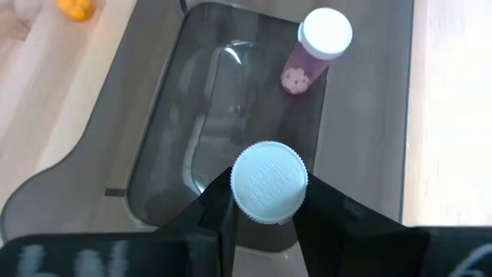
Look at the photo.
Q1. Set the gripper width for the white cap: how wide is it, in inches?
A1. ~1.0in

Q2. In terms of depth, which comes first from the camera: the dark translucent bin or the white-capped medicine bottle?
A2. the white-capped medicine bottle

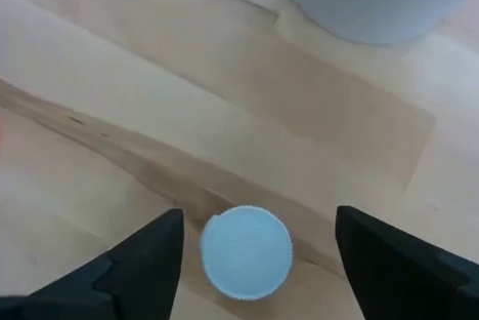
Q3. Set the gripper width for the round white cap: how wide is it, in inches?
A3. ~1.0in

